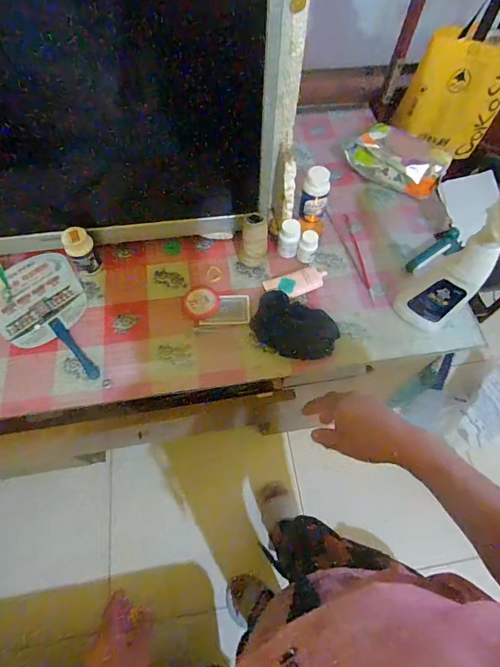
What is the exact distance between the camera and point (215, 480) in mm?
1343

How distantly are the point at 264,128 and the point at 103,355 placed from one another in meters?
0.430

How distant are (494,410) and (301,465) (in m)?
0.724

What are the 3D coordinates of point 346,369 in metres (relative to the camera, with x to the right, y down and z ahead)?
(0.157, 0.057, 0.619)

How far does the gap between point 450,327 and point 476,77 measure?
0.637 meters

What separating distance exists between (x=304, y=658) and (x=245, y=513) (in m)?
1.114

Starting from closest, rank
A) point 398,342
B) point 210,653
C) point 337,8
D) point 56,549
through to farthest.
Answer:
point 398,342 < point 337,8 < point 210,653 < point 56,549

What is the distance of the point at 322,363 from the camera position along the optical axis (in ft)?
2.055

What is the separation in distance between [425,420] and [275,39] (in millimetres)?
1260

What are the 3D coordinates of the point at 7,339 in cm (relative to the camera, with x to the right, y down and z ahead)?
(-39.7, 0.9, 62.4)

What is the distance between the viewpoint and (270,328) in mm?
641

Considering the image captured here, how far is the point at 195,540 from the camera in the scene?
4.242ft

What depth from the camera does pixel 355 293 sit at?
67.9cm

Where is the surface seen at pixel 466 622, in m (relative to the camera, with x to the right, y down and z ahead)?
(0.119, 0.157, 0.215)

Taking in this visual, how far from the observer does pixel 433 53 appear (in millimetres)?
797

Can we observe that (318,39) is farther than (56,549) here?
No

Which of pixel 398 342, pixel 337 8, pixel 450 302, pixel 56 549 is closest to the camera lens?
pixel 450 302

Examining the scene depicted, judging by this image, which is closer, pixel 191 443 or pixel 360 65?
pixel 360 65

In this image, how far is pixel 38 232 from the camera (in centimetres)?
69.3

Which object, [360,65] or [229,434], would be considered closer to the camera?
[360,65]

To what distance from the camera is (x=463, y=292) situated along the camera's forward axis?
534 mm

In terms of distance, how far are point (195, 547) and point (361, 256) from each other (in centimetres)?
108.9

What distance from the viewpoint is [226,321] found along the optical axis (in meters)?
0.645
